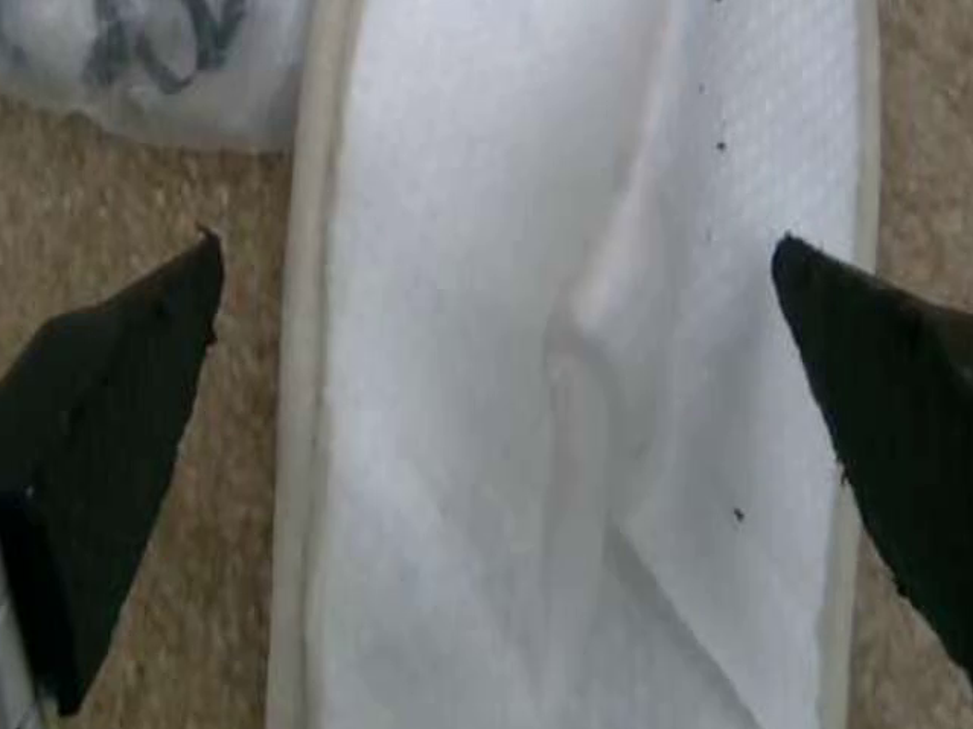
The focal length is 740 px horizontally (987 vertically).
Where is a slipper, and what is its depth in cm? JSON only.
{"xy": [591, 261], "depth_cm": 11.5}
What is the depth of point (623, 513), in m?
0.112
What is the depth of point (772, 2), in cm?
13.2
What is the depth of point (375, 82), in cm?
12.3
